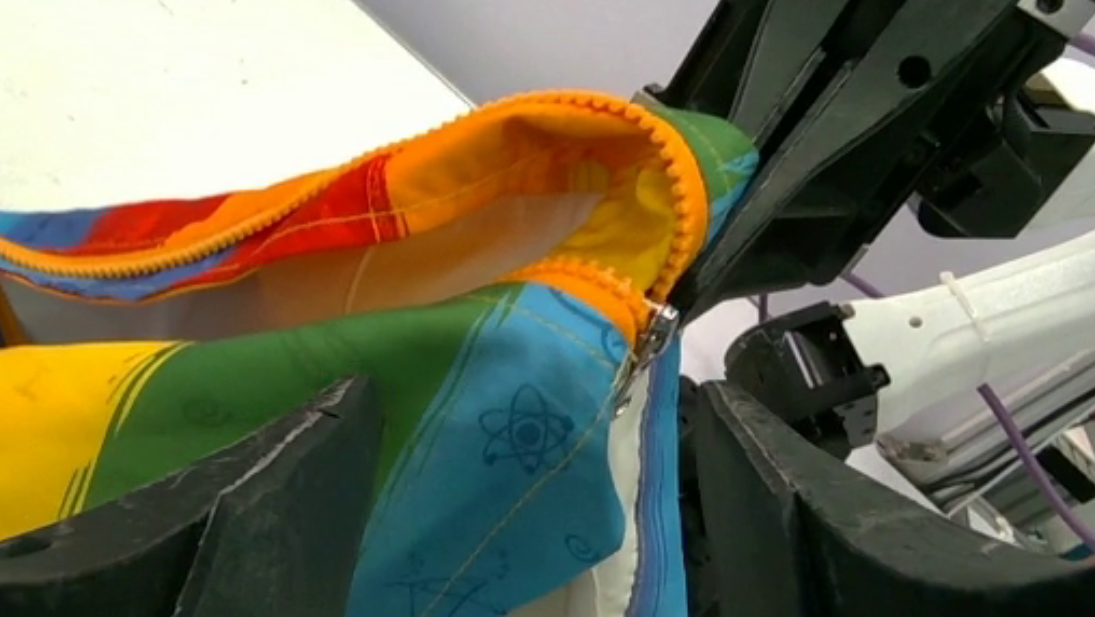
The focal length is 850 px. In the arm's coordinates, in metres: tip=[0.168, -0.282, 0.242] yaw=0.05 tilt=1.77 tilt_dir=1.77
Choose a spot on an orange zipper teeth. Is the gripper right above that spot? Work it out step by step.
Orange zipper teeth: at (682, 173)
Going straight down, the gripper lands at: (533, 396)
Offset right in the picture ≈ 0.003 m
Offset up in the picture ≈ 0.029 m
Picture right, in the arm's axes = (cos(yaw), sin(yaw)) = (cos(0.05), sin(0.05)) = (0.999, 0.050)
Picture up, in the arm's axes = (-sin(yaw), cos(yaw)) = (-0.050, 0.999)
Move = offset right · picture right + offset up · picture up = 0.003 · (0.999, 0.050) + 0.029 · (-0.050, 0.999) = (0.002, 0.029) m
Goal = tip + move = (0.168, -0.282) + (0.002, 0.029) = (0.170, -0.253) m
Length of the move = √(0.002² + 0.029²) = 0.029 m
Lined up (within 0.02 m)? 0.029 ≥ 0.02, so no
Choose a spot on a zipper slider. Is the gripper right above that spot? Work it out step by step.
Zipper slider: at (662, 326)
Going straight down, the gripper lands at: (533, 396)
Offset right in the picture ≈ 0.020 m
Offset up in the picture ≈ 0.021 m
Picture right, in the arm's axes = (cos(yaw), sin(yaw)) = (cos(0.05), sin(0.05)) = (0.999, 0.050)
Picture up, in the arm's axes = (-sin(yaw), cos(yaw)) = (-0.050, 0.999)
Move = offset right · picture right + offset up · picture up = 0.020 · (0.999, 0.050) + 0.021 · (-0.050, 0.999) = (0.019, 0.022) m
Goal = tip + move = (0.168, -0.282) + (0.019, 0.022) = (0.187, -0.260) m
Length of the move = √(0.019² + 0.022²) = 0.029 m
Lined up (within 0.02 m)? 0.029 ≥ 0.02, so no
